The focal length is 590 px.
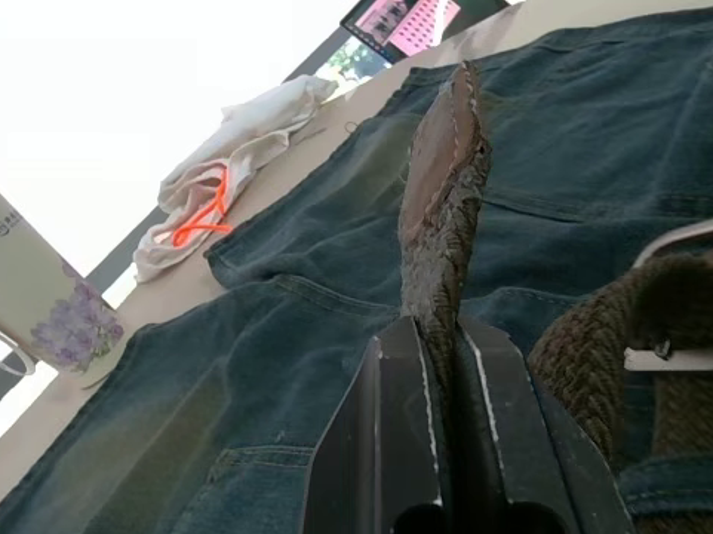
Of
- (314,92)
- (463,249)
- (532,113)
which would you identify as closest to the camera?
(463,249)

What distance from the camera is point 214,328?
1.223 ft

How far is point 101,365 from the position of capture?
466 mm

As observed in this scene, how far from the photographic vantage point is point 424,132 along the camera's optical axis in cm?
12.6

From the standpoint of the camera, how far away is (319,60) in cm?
111.2

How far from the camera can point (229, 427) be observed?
28.0 cm

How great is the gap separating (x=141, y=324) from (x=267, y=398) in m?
0.266

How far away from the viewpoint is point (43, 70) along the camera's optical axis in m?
0.802

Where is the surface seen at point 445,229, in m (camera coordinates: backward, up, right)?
(-0.095, 0.006, 0.015)

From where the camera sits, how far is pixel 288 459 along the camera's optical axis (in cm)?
23.6

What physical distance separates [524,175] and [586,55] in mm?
127

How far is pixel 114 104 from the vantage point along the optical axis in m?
0.849

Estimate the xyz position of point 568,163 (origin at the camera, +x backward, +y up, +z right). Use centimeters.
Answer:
(-27.9, 5.0, 10.2)

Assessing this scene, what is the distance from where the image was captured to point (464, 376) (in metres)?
0.074

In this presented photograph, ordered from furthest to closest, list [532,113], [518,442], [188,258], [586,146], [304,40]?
[304,40], [188,258], [532,113], [586,146], [518,442]

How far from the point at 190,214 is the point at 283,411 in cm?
43.5

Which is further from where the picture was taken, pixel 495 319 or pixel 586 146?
pixel 586 146

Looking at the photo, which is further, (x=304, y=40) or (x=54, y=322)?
(x=304, y=40)

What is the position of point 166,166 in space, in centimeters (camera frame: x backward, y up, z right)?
(-87.0, 14.4, -27.5)

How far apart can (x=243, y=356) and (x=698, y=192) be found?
229mm

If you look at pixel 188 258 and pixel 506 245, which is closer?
pixel 506 245

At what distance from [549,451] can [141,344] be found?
0.422 m

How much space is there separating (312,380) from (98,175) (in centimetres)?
65.5
